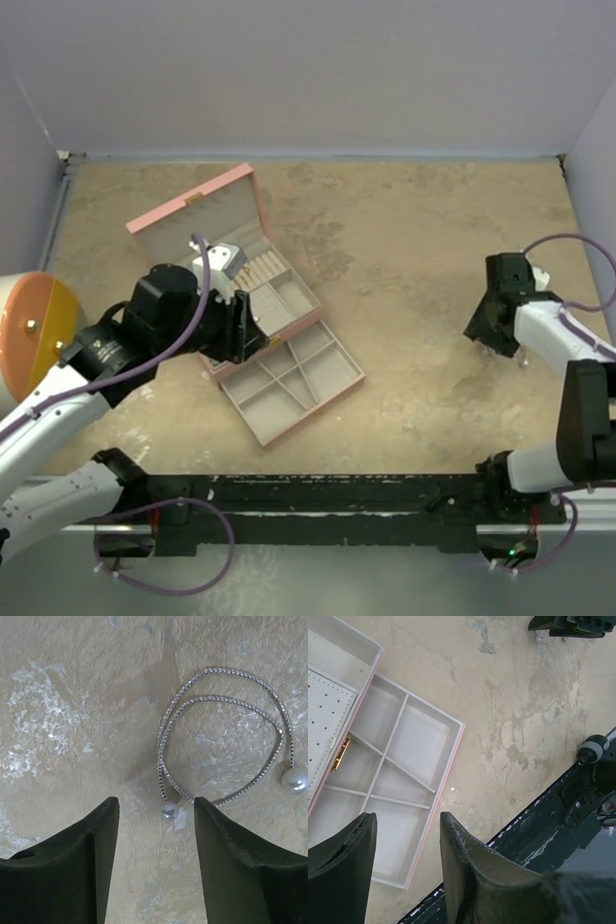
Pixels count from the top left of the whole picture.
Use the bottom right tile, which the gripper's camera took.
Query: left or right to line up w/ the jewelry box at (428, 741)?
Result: Right for the jewelry box at (428, 741).
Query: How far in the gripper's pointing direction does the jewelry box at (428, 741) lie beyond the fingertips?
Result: 19.7 cm ahead.
